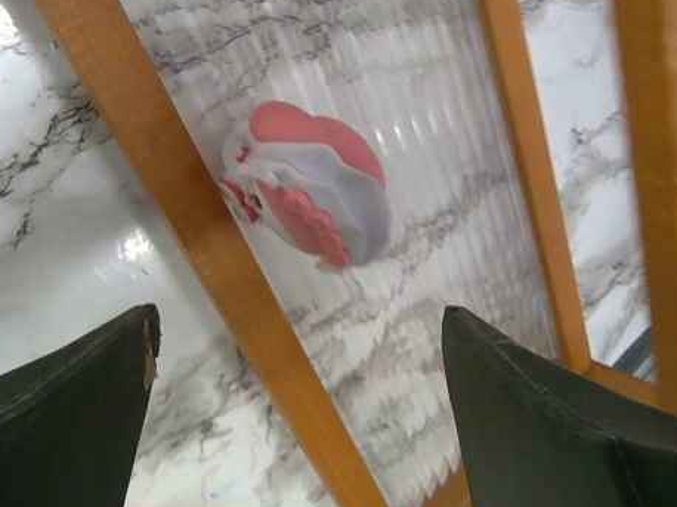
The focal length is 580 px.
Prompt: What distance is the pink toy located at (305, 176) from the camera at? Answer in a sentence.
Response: The depth is 15.4cm.

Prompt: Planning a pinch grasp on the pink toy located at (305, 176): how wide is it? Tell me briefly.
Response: Maybe 3.8cm.

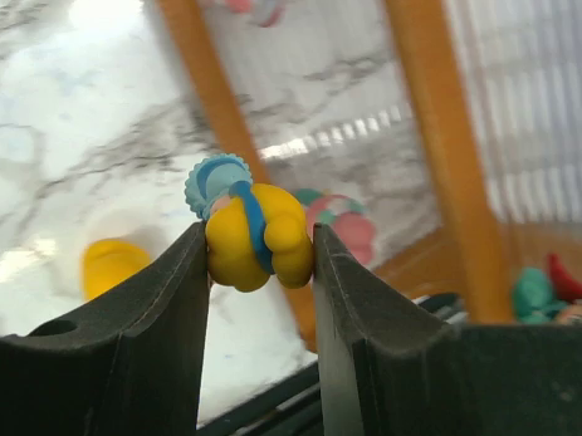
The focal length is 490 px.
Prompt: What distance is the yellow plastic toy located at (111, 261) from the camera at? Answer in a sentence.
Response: The depth is 26.0cm.

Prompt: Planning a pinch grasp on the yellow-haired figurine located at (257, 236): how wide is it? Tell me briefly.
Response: Maybe 2.8cm.

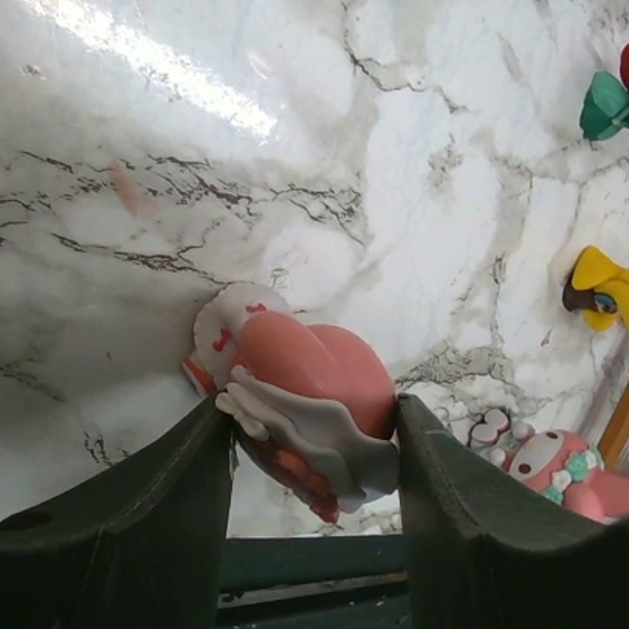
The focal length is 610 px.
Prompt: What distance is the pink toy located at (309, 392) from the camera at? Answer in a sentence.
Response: The depth is 12.4cm.

